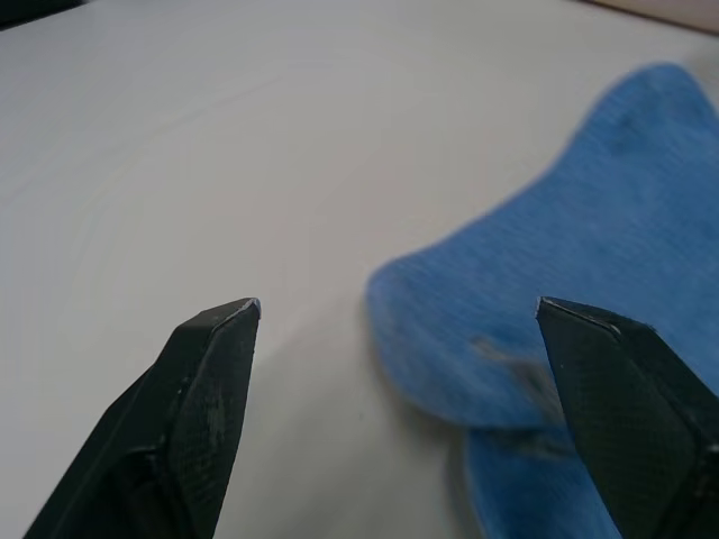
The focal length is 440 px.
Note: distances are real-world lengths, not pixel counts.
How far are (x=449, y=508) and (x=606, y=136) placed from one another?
0.181 m

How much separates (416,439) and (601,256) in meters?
0.095

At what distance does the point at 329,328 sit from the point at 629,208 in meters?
0.128

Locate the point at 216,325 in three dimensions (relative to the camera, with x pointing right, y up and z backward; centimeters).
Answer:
(-2.5, -1.0, -7.9)

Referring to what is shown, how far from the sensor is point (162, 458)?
57mm

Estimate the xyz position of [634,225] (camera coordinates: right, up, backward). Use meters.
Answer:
(0.105, 0.016, -0.169)

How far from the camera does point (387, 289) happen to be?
155 mm

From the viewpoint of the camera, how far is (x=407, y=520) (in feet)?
0.356

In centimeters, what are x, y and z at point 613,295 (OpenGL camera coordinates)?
(8.5, -1.0, -14.7)

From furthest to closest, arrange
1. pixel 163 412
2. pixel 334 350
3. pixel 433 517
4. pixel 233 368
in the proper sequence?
pixel 334 350
pixel 433 517
pixel 233 368
pixel 163 412

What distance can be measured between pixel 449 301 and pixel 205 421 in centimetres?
9.8

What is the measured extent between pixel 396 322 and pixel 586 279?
0.068 m

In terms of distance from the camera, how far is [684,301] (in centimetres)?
14.4

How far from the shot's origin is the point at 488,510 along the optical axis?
0.351ft

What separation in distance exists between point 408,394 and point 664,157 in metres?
0.160

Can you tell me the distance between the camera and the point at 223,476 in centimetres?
7.4

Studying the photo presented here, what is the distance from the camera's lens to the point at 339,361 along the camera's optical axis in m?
0.141

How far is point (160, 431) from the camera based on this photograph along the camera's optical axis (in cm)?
5.8

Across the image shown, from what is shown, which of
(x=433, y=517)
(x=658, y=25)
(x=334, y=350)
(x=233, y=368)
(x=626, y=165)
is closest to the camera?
(x=233, y=368)

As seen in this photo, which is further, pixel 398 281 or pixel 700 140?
pixel 700 140

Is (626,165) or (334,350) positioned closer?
(334,350)

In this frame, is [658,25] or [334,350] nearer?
[334,350]

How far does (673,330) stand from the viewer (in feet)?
0.449
